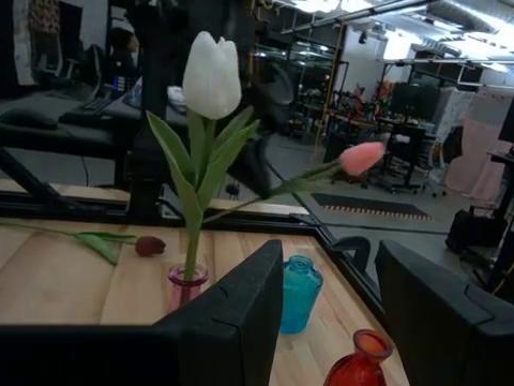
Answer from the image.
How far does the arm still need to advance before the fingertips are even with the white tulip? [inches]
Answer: 4.9 in ahead.
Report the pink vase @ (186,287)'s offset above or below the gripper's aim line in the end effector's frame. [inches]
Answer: It's 4.7 in down.
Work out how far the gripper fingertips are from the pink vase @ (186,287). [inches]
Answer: The gap is 8.6 in.
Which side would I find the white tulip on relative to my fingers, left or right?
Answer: Left, that's it.
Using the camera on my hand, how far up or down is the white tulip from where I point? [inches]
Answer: Moving 1.9 in up aligns it.
